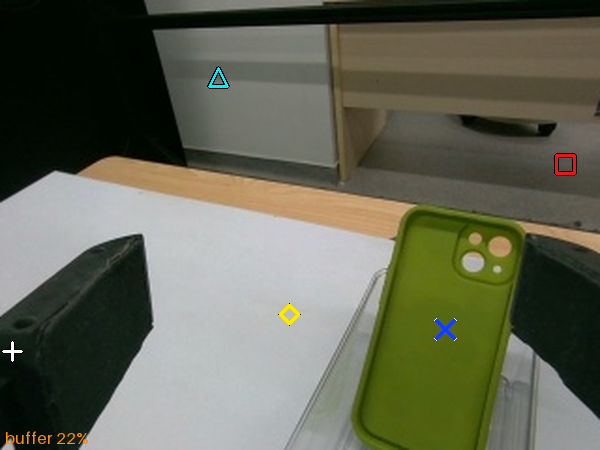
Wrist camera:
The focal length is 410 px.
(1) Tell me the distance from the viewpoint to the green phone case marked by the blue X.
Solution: 0.25 meters
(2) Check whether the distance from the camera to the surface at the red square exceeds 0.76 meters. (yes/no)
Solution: Yes
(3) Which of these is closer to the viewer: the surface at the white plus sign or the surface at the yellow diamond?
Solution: The surface at the white plus sign
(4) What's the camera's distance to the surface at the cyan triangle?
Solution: 1.64 meters
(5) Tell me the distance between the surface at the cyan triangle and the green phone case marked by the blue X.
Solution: 1.60 meters
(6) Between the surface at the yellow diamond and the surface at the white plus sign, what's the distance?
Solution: 0.30 meters
